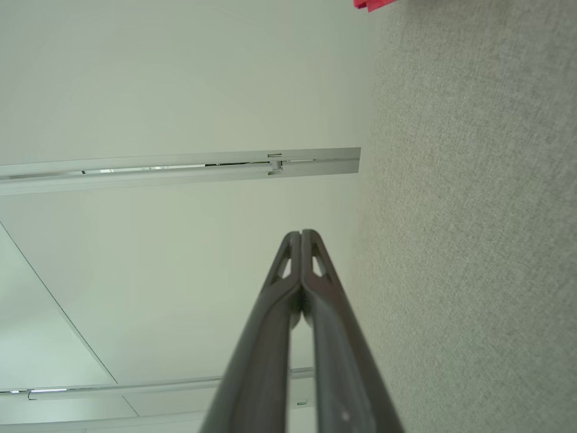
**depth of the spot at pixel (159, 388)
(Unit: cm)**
The camera is 123.0 centimetres from the spot at pixel (159, 388).

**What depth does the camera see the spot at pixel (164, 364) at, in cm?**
Close to 116.5 centimetres.

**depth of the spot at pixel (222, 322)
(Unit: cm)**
105.8 centimetres from the camera.

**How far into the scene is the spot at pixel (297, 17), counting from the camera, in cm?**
Its depth is about 57.1 centimetres.

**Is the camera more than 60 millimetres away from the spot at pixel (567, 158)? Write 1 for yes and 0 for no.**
1

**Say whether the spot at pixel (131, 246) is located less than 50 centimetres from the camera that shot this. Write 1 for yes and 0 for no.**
0

